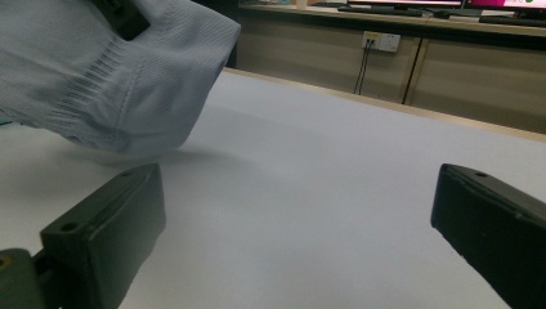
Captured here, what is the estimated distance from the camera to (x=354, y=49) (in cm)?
141.8

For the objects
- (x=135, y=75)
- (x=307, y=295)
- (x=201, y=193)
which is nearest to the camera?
(x=307, y=295)

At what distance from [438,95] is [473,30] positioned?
11.87 inches

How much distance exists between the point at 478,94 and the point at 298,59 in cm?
89.3

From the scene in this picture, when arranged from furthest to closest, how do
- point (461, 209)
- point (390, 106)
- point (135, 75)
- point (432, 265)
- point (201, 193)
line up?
1. point (390, 106)
2. point (201, 193)
3. point (135, 75)
4. point (432, 265)
5. point (461, 209)

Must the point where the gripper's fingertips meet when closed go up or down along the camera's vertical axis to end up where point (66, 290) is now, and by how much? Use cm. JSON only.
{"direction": "down", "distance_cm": 2.2}

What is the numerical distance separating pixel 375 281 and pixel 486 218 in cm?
12.5

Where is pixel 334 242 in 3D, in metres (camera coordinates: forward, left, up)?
(0.197, -0.043, -0.062)

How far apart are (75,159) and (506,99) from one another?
155.2 cm

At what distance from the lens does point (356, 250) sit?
7.54 inches

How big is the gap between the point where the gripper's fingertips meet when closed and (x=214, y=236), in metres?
0.11

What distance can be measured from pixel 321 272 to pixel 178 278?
88 mm

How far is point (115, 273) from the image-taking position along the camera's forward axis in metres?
0.06

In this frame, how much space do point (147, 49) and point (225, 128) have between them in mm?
150

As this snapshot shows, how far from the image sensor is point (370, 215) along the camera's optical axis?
0.22m

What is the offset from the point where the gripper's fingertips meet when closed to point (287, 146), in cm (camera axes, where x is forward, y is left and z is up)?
(20.4, -0.8, 1.6)

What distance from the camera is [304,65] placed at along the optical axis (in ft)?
5.19

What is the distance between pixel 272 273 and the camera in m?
0.17

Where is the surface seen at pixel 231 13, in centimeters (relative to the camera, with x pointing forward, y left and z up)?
(136.2, 20.2, 68.7)

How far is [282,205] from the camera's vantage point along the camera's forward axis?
228mm

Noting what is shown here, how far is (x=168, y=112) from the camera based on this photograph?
0.23m

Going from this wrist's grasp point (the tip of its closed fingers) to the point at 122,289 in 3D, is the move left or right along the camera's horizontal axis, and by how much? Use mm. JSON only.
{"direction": "left", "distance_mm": 45}

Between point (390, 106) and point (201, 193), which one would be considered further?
point (390, 106)

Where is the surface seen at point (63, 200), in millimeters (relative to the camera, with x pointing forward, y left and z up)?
(222, 167, -37)

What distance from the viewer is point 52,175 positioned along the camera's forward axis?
0.817ft

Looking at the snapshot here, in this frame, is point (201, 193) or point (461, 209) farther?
point (201, 193)

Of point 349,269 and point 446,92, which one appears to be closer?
point 349,269
